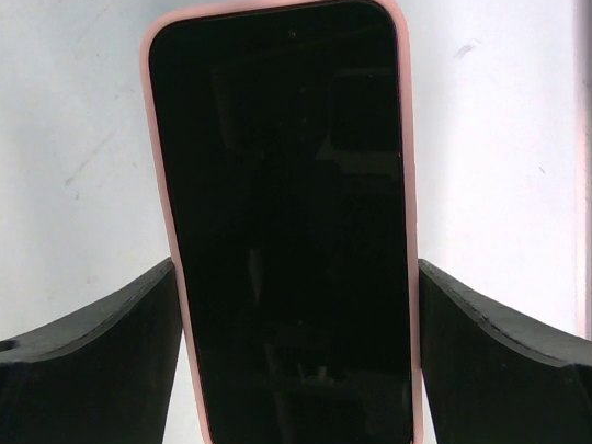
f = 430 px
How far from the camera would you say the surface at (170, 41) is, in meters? 0.118 m
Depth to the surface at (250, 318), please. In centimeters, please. 13.2 cm
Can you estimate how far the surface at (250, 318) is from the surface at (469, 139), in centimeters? 15.3 cm
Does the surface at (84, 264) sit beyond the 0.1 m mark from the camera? Yes
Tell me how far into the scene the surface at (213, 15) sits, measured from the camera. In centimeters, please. 11.7 cm
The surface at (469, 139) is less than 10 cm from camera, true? No
